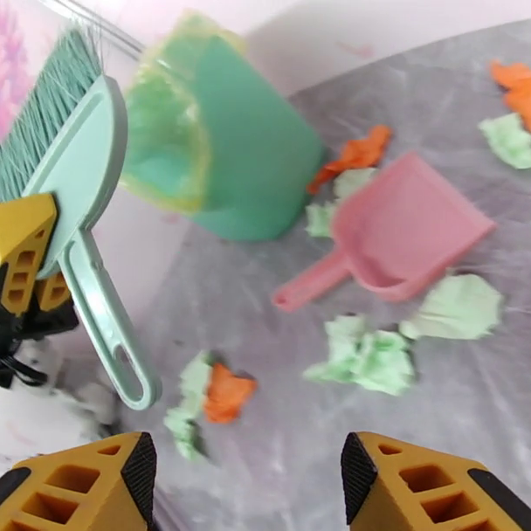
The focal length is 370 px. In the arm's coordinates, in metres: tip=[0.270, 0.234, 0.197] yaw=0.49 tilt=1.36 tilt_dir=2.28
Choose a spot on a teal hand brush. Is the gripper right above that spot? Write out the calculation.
Teal hand brush: pixel (74, 148)
Going straight down, the gripper lands at: (455, 477)
Gap right in the picture ~ -0.033 m
Gap up in the picture ~ 0.115 m
Picture right, in the arm's axes = (cos(yaw), sin(yaw)) = (cos(0.49), sin(0.49)) = (0.882, 0.471)
Picture up, in the arm's axes = (-sin(yaw), cos(yaw)) = (-0.471, 0.882)
Move = gap right * picture right + gap up * picture up = -0.033 * (0.882, 0.471) + 0.115 * (-0.471, 0.882) = (-0.083, 0.086) m
Target = tip + move = (0.270, 0.234) + (-0.083, 0.086) = (0.187, 0.320) m
Distance to move = sqrt((-0.083)**2 + 0.086**2) = 0.120 m
Lined up (within 0.02 m)? 0.120 >= 0.02, so no
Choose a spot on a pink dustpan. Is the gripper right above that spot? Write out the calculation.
Pink dustpan: pixel (410, 227)
Going straight down, the gripper lands at: (455, 477)
Gap right in the picture ~ 0.032 m (as if seen from straight overhead; perspective puts the point's pixel left of the landing spot)
Gap up in the picture ~ 0.224 m
Picture right, in the arm's axes = (cos(yaw), sin(yaw)) = (cos(0.49), sin(0.49)) = (0.882, 0.471)
Picture up, in the arm's axes = (-sin(yaw), cos(yaw)) = (-0.471, 0.882)
Move = gap right * picture right + gap up * picture up = 0.032 * (0.882, 0.471) + 0.224 * (-0.471, 0.882) = (-0.077, 0.213) m
Target = tip + move = (0.270, 0.234) + (-0.077, 0.213) = (0.193, 0.447) m
Distance to move = sqrt((-0.077)**2 + 0.213**2) = 0.226 m
Lined up (within 0.02 m)? 0.226 >= 0.02, so no
